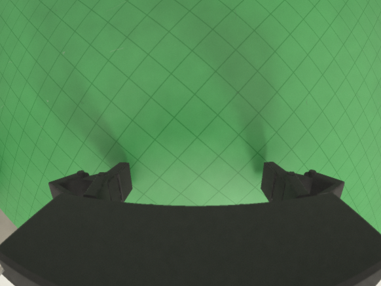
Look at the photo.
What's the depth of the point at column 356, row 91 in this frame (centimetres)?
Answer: 11.1 centimetres.
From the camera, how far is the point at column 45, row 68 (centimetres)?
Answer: About 10.6 centimetres from the camera.
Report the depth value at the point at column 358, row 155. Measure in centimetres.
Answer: Approximately 12.8 centimetres.
